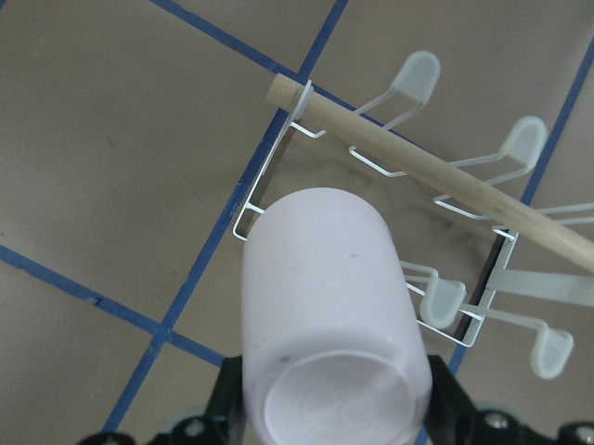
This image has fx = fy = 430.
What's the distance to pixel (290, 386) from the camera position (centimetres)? 13.1 centimeters.
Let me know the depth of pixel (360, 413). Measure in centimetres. 13.7 centimeters.
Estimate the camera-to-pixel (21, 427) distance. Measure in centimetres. 32.5 centimeters.
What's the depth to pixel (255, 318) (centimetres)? 14.5 centimeters.
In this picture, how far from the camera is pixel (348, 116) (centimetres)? 19.5 centimeters.
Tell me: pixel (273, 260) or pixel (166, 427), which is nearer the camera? Pixel (273, 260).
